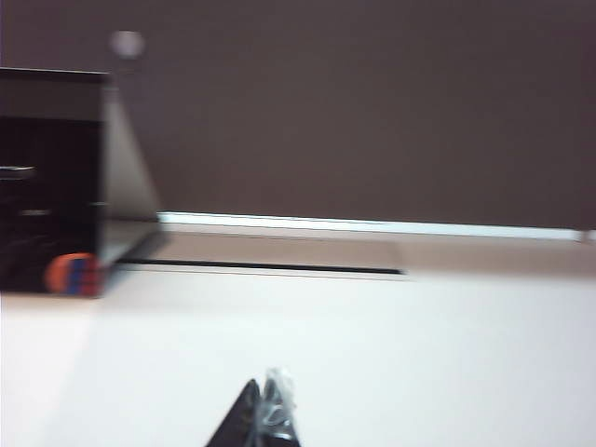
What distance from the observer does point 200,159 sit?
60.8 centimetres

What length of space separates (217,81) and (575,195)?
54.8 cm

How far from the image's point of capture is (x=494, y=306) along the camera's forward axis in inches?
18.94

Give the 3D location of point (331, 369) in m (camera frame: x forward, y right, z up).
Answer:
(0.370, 0.024, -0.128)

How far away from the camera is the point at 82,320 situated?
417 mm

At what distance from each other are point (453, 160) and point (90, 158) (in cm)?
47.1

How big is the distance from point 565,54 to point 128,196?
610mm

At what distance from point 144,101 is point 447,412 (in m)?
0.513

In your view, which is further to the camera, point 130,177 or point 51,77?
point 130,177

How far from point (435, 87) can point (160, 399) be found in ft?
1.623

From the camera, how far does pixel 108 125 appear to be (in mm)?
452

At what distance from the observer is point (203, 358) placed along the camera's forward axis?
14.73 inches

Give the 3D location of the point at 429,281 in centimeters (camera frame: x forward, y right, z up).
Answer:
(52.7, 15.7, -7.4)

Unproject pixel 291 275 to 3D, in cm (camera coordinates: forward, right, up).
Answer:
(52.3, -1.4, -6.6)

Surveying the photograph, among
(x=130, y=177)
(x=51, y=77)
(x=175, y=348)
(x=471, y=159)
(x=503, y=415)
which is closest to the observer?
(x=503, y=415)

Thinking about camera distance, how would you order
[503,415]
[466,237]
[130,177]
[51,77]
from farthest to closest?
[466,237], [130,177], [51,77], [503,415]

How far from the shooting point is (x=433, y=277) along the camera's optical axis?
0.538 metres

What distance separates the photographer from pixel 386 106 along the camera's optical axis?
1.912ft

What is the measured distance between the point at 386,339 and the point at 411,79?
34.8cm

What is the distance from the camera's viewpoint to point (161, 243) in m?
0.587

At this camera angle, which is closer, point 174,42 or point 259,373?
point 259,373

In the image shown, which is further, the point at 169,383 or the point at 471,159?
the point at 471,159

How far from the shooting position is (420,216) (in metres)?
0.651
